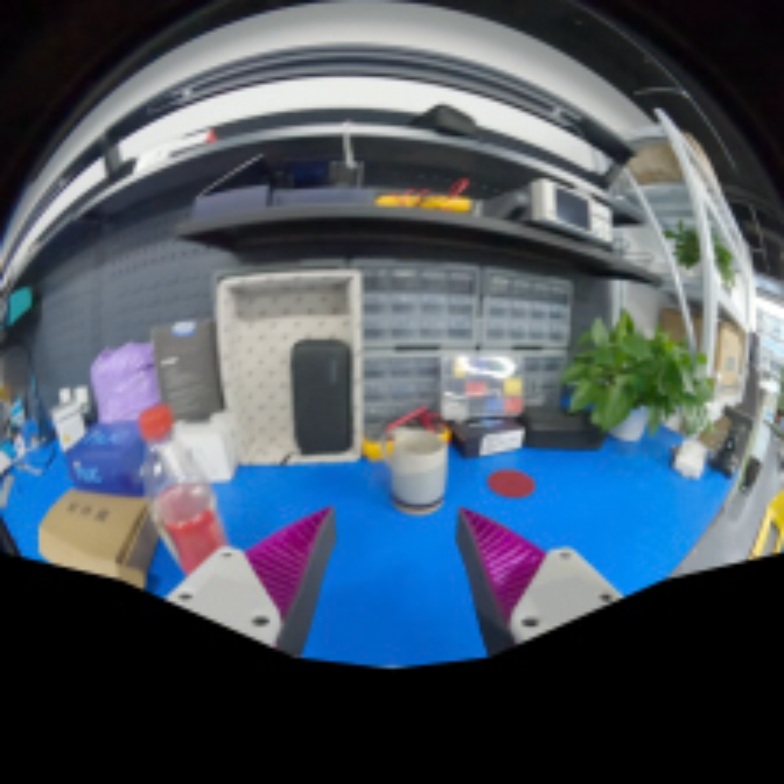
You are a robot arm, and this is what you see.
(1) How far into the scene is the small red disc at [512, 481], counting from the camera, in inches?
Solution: about 19.7 inches
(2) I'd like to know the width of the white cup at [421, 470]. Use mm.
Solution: about 79 millimetres
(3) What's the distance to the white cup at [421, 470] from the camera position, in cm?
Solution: about 40.4 centimetres
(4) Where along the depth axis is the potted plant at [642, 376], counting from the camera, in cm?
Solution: about 50.3 centimetres
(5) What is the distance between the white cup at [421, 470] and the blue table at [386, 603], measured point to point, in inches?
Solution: about 7.3 inches
